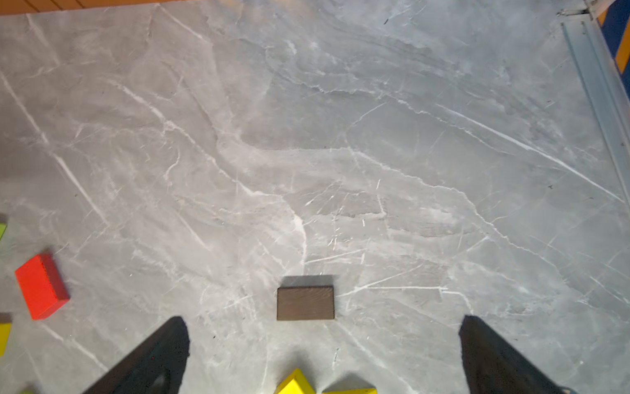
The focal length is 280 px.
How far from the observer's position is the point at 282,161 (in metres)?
0.346

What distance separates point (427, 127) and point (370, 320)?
0.739ft

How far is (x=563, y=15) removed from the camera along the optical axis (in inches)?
14.69

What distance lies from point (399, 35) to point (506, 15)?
15.5 centimetres

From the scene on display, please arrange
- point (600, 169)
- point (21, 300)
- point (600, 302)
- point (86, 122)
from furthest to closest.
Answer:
point (86, 122) > point (21, 300) > point (600, 169) > point (600, 302)

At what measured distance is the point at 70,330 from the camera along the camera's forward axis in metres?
0.325

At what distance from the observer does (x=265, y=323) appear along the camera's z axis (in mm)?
311

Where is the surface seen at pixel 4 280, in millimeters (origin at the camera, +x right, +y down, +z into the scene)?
(-361, 89, 343)

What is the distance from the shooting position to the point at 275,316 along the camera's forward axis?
31.2 centimetres

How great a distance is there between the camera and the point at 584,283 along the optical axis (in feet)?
0.960

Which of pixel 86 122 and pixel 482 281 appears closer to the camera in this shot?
pixel 482 281

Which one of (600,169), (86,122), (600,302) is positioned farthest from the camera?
(86,122)

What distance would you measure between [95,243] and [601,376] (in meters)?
0.557

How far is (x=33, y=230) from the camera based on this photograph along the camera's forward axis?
35.3cm

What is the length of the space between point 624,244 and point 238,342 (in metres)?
0.430

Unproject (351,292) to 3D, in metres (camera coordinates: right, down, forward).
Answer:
(0.040, 0.096, 0.310)

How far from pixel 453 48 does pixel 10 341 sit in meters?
0.626

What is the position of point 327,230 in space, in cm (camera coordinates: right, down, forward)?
(1.5, 3.5, 32.5)

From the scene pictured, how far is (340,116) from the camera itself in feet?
1.158

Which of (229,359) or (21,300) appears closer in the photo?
(229,359)

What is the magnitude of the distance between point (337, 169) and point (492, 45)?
0.273 metres

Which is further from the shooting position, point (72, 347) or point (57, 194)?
point (57, 194)

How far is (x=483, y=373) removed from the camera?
84mm
